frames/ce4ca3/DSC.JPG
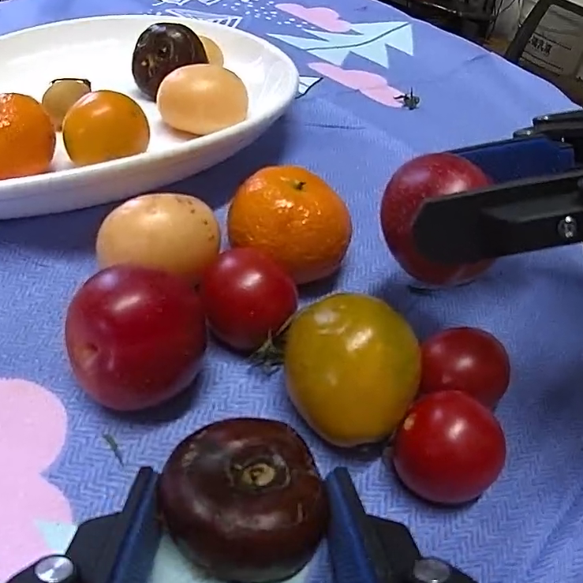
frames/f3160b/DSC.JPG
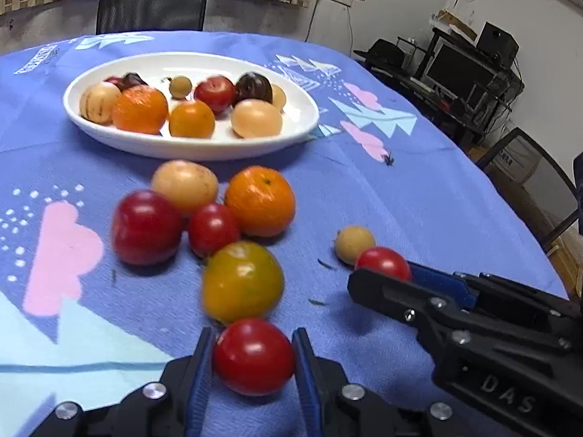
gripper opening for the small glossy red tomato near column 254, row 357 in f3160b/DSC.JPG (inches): 1.2
